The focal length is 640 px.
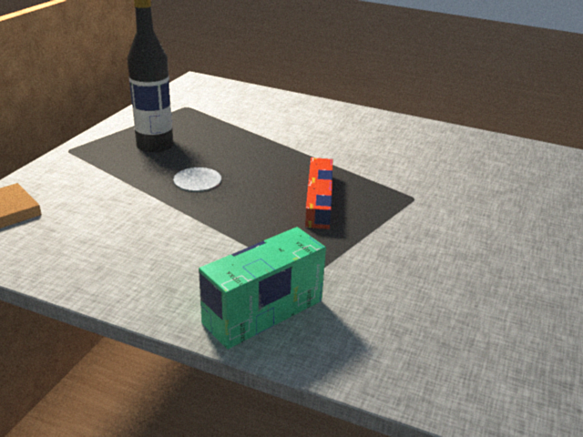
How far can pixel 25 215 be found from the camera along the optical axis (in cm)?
108.3

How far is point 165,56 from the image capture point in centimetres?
123.9

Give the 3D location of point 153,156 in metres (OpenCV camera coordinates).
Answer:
(-0.279, -0.126, 1.301)

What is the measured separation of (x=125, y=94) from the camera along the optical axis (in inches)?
67.73

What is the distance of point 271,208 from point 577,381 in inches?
22.62

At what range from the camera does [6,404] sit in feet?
5.201

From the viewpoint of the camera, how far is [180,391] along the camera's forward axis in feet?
5.727

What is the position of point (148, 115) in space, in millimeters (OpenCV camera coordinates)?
(-283, -204, 1269)

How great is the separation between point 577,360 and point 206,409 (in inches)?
42.95

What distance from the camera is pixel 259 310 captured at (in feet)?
2.789

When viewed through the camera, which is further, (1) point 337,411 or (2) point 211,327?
(2) point 211,327

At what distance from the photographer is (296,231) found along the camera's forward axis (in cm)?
91.1

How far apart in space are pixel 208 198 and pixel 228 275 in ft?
1.223

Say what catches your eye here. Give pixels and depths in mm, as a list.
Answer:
- coaster (197, 179): 1217 mm

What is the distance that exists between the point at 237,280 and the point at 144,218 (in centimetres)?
35.7

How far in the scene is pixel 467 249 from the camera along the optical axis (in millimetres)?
1058
